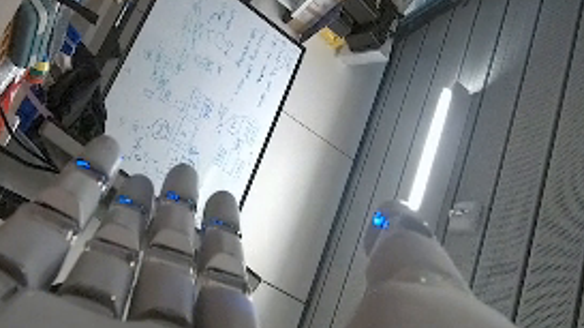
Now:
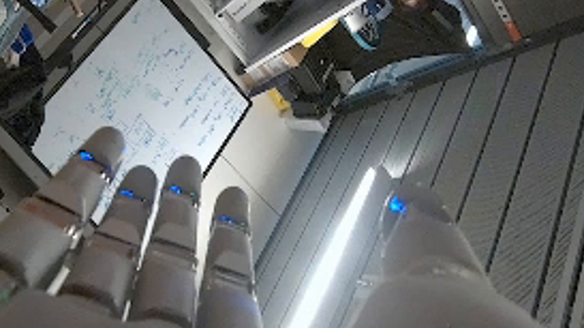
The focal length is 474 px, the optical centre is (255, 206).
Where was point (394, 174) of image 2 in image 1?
[473, 89]
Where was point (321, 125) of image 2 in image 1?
[382, 54]
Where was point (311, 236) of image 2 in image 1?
[390, 174]
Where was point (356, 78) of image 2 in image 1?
out of view
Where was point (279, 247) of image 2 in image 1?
[357, 192]
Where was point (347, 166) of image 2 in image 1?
[418, 91]
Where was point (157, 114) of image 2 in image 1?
[212, 84]
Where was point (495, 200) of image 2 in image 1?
out of view
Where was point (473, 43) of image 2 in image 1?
out of view
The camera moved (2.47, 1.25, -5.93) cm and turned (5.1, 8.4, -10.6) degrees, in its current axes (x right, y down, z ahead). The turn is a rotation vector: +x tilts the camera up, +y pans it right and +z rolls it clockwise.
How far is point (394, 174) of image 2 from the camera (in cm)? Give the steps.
Match in image 1: (473, 89)
Lens distortion: small, but non-square pixels can throw off triangulation
Depth by eye ≈ 252.6 cm
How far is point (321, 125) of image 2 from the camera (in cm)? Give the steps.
Match in image 1: (382, 54)
Lens distortion: small, but non-square pixels can throw off triangulation
Depth by eye ≈ 290.6 cm
